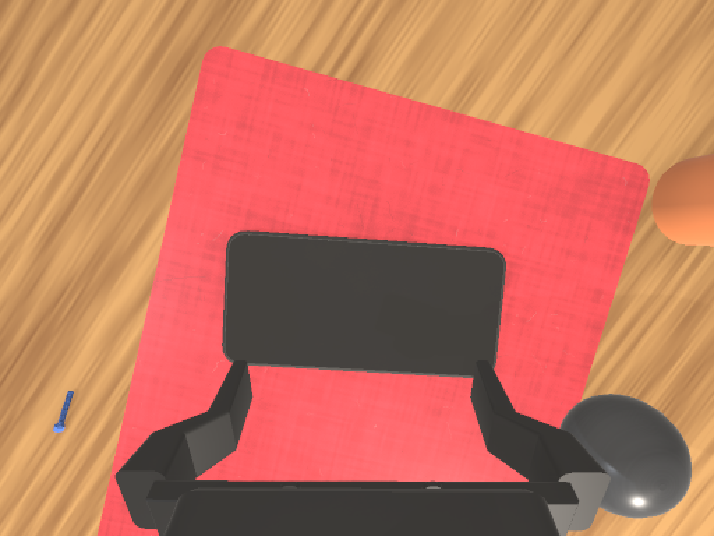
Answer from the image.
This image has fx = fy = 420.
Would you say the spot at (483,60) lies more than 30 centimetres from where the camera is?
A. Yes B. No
B
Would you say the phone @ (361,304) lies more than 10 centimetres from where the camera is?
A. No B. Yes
B
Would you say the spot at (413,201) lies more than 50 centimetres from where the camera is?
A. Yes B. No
B
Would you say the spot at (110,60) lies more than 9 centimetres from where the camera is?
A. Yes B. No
A
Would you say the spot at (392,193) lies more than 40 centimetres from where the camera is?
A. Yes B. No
B
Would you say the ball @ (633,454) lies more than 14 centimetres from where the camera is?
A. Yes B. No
A
